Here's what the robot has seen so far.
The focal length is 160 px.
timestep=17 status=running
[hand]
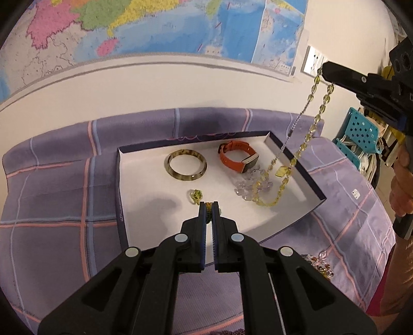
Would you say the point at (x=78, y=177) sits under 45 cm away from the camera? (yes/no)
Yes.
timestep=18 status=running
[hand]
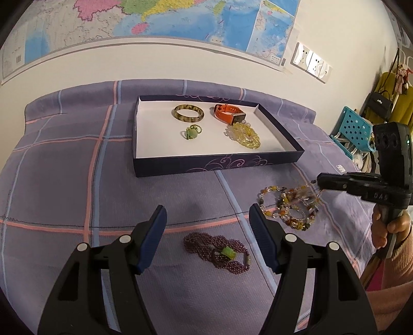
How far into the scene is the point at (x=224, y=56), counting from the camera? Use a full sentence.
The distance from the camera to the point at (x=224, y=56) is 34.2 cm.
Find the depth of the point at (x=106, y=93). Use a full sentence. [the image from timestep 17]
Measured from the camera, the point at (x=106, y=93) is 21.9 cm away.
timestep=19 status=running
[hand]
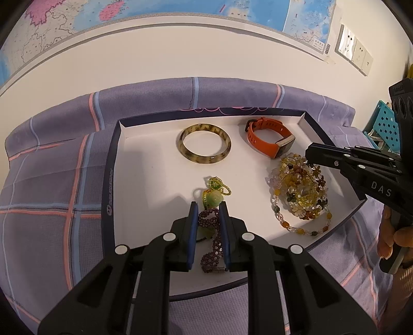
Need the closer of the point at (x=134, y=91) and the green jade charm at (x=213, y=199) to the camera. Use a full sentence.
Of the point at (x=134, y=91) and the green jade charm at (x=213, y=199), nearest the camera position is the green jade charm at (x=213, y=199).
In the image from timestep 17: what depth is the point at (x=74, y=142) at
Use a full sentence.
The point at (x=74, y=142) appears at a camera distance of 22.1 cm.
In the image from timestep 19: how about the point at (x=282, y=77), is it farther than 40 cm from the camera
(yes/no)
No.
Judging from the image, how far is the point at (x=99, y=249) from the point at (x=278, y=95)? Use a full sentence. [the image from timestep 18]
The point at (x=99, y=249) and the point at (x=278, y=95) sit about 59.4 cm from each other.
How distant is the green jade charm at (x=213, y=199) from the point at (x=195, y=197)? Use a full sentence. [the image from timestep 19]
Going straight from the point at (x=195, y=197) to the green jade charm at (x=213, y=199) covers 2.0 cm.
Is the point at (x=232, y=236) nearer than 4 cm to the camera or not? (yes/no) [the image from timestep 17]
No.
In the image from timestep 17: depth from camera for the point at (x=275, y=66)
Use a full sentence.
The distance between the camera and the point at (x=275, y=66) comes out to 29.7 cm.
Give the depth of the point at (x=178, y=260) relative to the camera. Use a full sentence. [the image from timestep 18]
The point at (x=178, y=260) lies at roughly 12.8 cm from the camera.
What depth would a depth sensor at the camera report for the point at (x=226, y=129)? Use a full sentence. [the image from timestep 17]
The camera sees the point at (x=226, y=129) at a depth of 34.9 cm.
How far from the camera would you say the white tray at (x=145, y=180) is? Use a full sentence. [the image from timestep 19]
The image puts the white tray at (x=145, y=180) at a depth of 15.2 cm.
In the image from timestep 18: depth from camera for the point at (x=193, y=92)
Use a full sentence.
By my estimate, the point at (x=193, y=92) is 37.2 cm from the camera.
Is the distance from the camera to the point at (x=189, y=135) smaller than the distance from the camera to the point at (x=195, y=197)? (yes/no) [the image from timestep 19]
No.
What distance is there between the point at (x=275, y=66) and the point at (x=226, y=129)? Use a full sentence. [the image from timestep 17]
Measured in 3D, the distance from the point at (x=275, y=66) to the point at (x=226, y=129) is 20.1 cm.
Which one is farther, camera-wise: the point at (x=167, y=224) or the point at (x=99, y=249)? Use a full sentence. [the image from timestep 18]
For the point at (x=167, y=224) versus the point at (x=99, y=249), the deeper object is the point at (x=167, y=224).
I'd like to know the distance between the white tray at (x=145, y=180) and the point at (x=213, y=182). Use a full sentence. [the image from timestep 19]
From the white tray at (x=145, y=180) to the point at (x=213, y=182) it is 7.0 cm.
